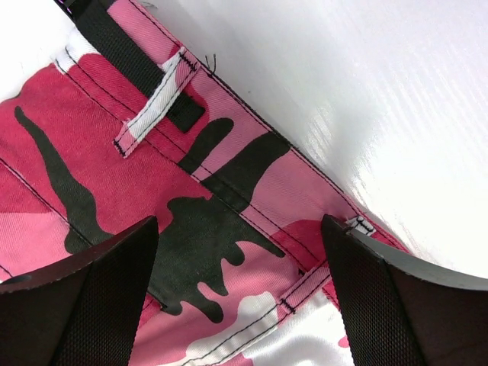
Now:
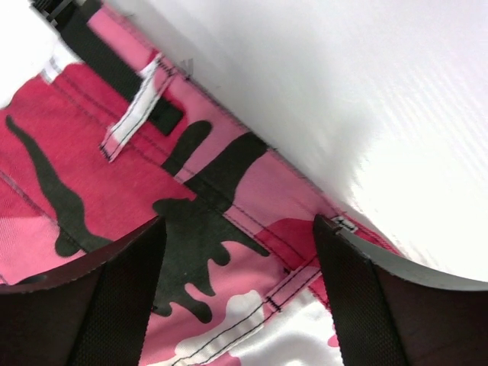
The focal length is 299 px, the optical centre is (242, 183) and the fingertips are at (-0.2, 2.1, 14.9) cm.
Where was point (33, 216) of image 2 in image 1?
[41, 211]
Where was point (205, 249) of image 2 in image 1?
[219, 249]
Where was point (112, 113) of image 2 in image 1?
[129, 107]
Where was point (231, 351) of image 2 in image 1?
[244, 353]
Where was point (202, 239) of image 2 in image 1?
[216, 239]
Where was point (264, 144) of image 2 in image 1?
[288, 143]
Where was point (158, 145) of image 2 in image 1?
[175, 142]
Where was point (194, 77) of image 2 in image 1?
[216, 73]
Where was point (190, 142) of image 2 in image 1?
[209, 140]
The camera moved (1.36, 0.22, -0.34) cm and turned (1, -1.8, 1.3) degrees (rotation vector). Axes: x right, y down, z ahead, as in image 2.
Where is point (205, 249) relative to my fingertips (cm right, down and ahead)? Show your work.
Match in image 1: (219, 249)
Lens distortion: small
With the camera's turn undone = (219, 249) rotated by (-1, 1.8, -1.3) degrees = (230, 255)
Parallax in x = 230 - 205 = 25 px
Pixels from centre = 230 - 242 = -12 px
Depth = (focal length * move right - pixels from centre * move ahead) / parallax = (299 * 1.36 - (-12) * (-0.34)) / 25 = (406.64 - 4.08) / 25 = 402.56 / 25 = 16.1 cm
Right of the camera = (x - centre x) * depth / focal length = (205 - 242) * 16.1 / 299 = -2.0 cm
Down from the camera = (y - centre y) * depth / focal length = (249 - 183) * 16.1 / 299 = 3.6 cm
From the fingertips = (right, down, depth) - fingertips = (-2.0, 3.6, 16.1) - (-0.2, 2.1, 14.9) = (-1.8, 1.5, 1.2) cm
Between the fingers? no
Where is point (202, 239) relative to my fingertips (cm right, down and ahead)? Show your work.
Match in image 1: (216, 239)
Lens distortion: small
With the camera's turn undone = (216, 239) rotated by (-1, 1.8, -1.3) degrees = (227, 245)
Parallax in x = 227 - 202 = 25 px
Pixels from centre = 227 - 242 = -15 px
Depth = (focal length * move right - pixels from centre * move ahead) / parallax = (299 * 1.36 - (-15) * (-0.34)) / 25 = (406.64 - 5.1) / 25 = 401.54 / 25 = 16.1 cm
Right of the camera = (x - centre x) * depth / focal length = (202 - 242) * 16.1 / 299 = -2.2 cm
Down from the camera = (y - centre y) * depth / focal length = (239 - 183) * 16.1 / 299 = 3.0 cm
From the fingertips = (right, down, depth) - fingertips = (-2.2, 3.0, 16.1) - (-0.2, 2.1, 14.9) = (-2.0, 0.9, 1.2) cm
Between the fingers? maybe
